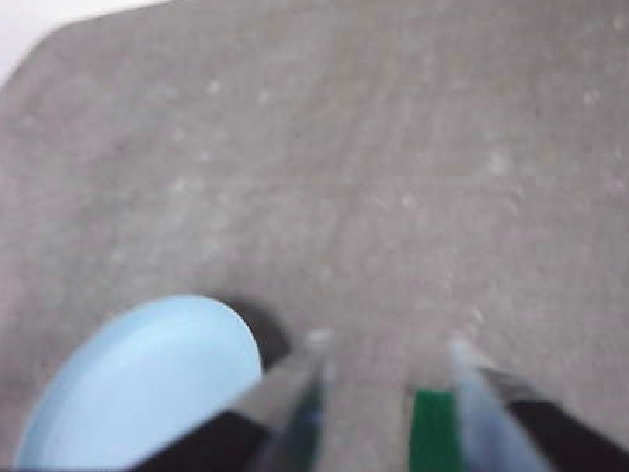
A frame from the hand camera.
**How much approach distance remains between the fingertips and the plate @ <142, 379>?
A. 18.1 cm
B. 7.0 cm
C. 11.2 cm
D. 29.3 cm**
D. 29.3 cm

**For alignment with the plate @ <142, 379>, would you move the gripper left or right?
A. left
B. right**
A. left

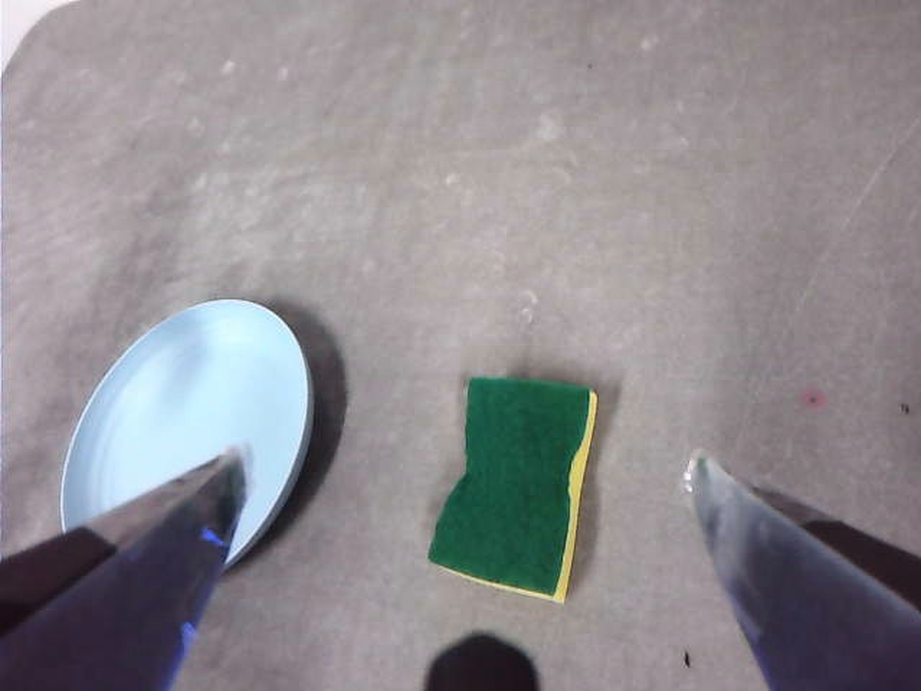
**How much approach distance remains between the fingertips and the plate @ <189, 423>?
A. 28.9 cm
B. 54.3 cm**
A. 28.9 cm

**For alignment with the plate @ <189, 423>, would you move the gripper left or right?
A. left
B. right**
A. left

